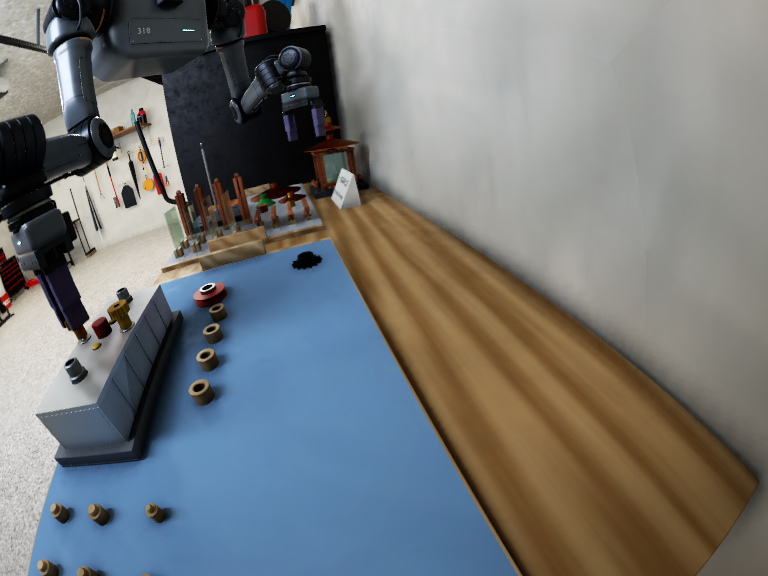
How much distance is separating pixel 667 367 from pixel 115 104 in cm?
698.9

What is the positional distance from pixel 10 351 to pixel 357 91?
13.951 ft

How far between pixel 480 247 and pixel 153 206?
20.798ft

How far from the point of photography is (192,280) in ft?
1.88

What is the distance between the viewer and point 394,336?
0.38 meters

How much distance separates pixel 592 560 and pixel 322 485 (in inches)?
7.85

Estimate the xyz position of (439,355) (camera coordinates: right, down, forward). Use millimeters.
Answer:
(58, 71, 344)

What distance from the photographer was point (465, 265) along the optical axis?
0.52 m

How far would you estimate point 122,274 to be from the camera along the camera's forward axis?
3.23 metres

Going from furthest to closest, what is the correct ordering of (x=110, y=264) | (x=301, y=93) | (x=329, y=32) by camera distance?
(x=110, y=264)
(x=329, y=32)
(x=301, y=93)

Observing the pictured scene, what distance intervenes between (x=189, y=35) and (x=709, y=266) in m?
1.04

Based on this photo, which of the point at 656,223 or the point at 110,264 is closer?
the point at 656,223

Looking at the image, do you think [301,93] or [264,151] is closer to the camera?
[301,93]

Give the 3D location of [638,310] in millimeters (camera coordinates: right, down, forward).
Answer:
(257, 23, 269)

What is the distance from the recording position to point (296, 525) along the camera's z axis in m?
0.18

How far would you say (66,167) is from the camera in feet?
1.09

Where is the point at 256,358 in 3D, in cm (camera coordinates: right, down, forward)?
(-14.3, 7.9, 35.2)

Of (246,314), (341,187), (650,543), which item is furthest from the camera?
(341,187)

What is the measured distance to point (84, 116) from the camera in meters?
0.38

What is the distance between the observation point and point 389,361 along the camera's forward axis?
0.33 meters

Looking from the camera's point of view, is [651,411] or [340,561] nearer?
[340,561]

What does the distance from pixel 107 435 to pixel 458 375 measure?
0.35 m

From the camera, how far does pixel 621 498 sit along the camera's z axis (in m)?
0.17
